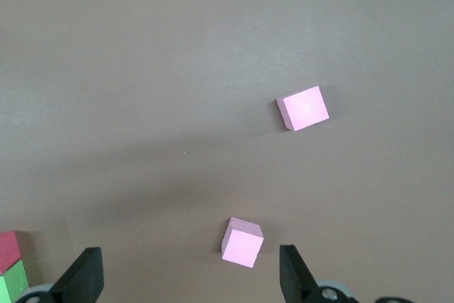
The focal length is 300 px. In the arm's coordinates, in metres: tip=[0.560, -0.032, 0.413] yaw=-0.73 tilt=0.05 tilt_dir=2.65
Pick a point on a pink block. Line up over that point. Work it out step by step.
Pink block: at (243, 239)
Spot straight below the gripper: (213, 143)
Error right in the image: about 0.054 m
Error up in the image: about -0.167 m
Image right, in the arm's axes = (cos(yaw), sin(yaw)) = (cos(-0.73), sin(-0.73)) = (0.745, -0.667)
Image up, in the arm's axes = (-sin(yaw), cos(yaw)) = (0.667, 0.745)
Move = error right * image right + error up * image up = 0.054 * (0.745, -0.667) + (-0.167) * (0.667, 0.745) = (-0.071, -0.160) m
New position = tip + move = (0.560, -0.032) + (-0.071, -0.160) = (0.489, -0.192) m
Distance to move = sqrt((-0.071)^2 + (-0.160)^2) = 0.175 m
Lined up to begin with (within 0.02 m)? 0.175 >= 0.02, so no
